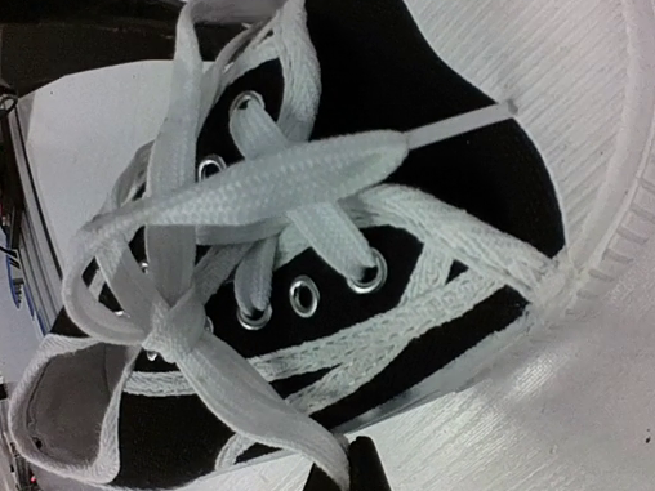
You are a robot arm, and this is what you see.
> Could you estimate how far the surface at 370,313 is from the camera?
Around 0.088 m
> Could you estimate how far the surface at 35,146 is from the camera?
Around 0.383 m
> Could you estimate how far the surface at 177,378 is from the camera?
Around 0.101 m
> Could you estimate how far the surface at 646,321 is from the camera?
Around 0.082 m
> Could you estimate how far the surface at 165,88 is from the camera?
Around 0.198 m
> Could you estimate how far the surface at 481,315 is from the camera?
Around 0.085 m
